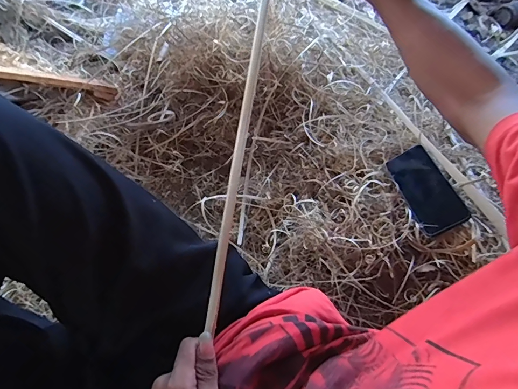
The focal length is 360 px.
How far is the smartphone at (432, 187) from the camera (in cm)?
66.8
